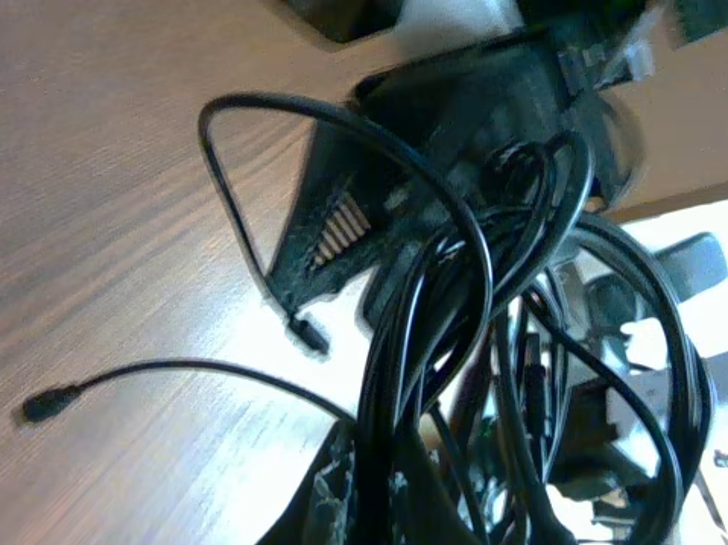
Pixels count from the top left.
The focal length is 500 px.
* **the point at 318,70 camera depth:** 452 mm
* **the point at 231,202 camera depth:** 340 mm
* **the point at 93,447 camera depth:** 240 mm
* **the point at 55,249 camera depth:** 248 mm
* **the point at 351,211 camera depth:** 186 mm
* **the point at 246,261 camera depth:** 338 mm
